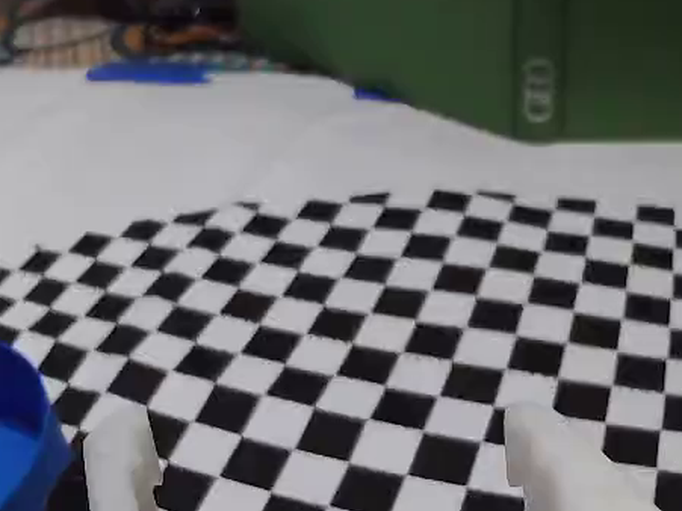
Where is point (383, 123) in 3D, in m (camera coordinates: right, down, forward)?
(0.024, -0.078, 0.486)

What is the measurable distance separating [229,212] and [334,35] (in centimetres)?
17.9

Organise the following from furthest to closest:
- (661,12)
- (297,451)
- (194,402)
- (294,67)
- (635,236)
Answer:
(294,67)
(661,12)
(635,236)
(194,402)
(297,451)

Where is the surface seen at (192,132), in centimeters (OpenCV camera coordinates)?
(-9.2, -7.5, 49.6)

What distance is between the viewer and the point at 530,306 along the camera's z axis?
1.092ft

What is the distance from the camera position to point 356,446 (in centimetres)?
27.5

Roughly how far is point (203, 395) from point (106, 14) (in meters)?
0.571

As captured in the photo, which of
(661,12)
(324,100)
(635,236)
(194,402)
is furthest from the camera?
(324,100)

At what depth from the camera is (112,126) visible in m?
0.516

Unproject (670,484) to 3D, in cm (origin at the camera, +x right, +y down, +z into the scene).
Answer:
(10.7, 7.5, 24.7)

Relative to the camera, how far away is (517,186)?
0.416 metres

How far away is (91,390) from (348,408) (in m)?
0.101

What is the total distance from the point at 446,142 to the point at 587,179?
0.275 feet

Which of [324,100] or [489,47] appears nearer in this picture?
[489,47]

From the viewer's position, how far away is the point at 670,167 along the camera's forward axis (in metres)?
0.429

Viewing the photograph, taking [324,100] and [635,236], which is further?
[324,100]

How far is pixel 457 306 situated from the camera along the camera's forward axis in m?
0.336

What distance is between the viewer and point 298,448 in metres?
0.277

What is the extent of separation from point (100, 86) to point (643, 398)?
0.454 meters

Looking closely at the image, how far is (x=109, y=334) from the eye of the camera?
0.333m

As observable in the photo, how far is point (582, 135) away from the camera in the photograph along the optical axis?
452 mm

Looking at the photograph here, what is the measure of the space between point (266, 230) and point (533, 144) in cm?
16.3
